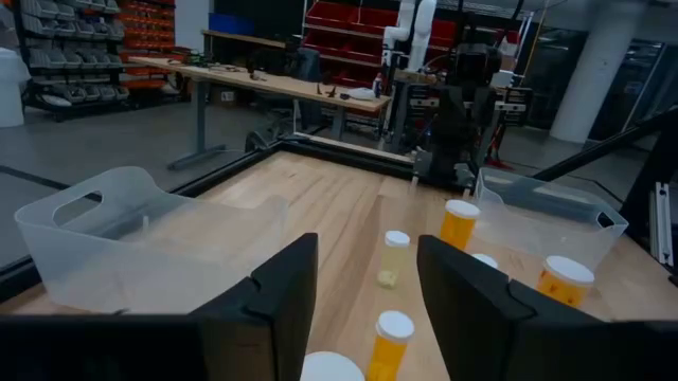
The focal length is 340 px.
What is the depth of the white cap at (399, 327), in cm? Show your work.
Actual size ≈ 2.6 cm
Edge pixels: (378, 320), (413, 332)
Apparent size = √((413 - 378)² + (332 - 320)²) = 37 px
Distance from the camera = focal length · actual size / apparent size = 340 · 2.6 / 37 = 23.9 cm
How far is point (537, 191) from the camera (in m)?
0.647
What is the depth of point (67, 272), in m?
0.272
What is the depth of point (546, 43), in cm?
453.1
